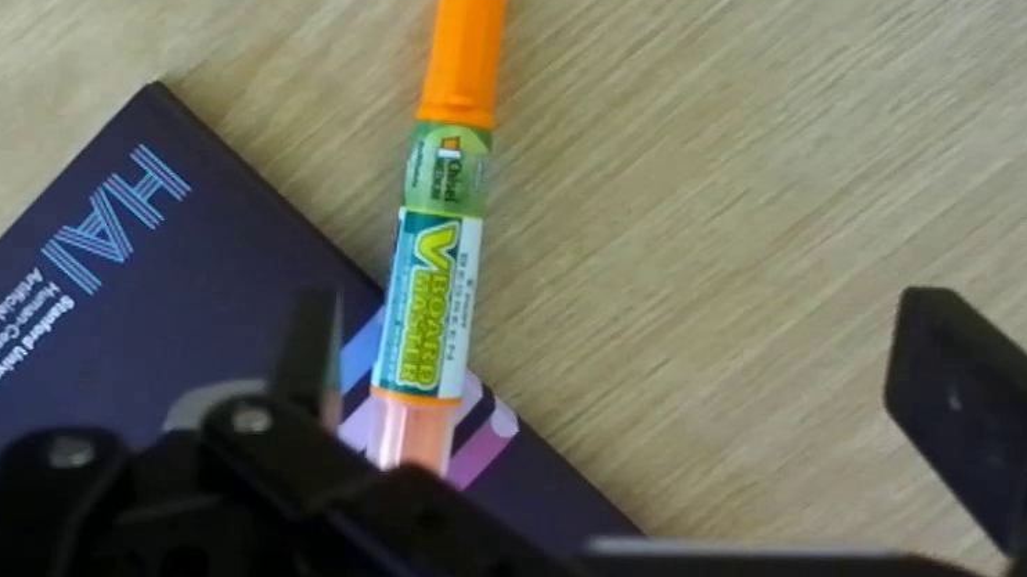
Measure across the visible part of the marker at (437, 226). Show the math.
Physical size: about 2.0 cm
Endpoints: (399, 220), (481, 233)
Size in the image = sqrt((481 - 399)^2 + (233 - 220)^2) = 83 px
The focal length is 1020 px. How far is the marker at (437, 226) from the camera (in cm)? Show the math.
Distance from the camera = focal length * physical size / size in the image = 1020 * 2.0 / 83 = 24.6 cm
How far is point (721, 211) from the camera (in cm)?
27.0
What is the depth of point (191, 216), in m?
0.25
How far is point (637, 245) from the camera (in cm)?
26.9
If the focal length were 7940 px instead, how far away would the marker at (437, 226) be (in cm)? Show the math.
Distance from the camera = focal length * physical size / size in the image = 7940 * 2.0 / 83 = 191.3 cm
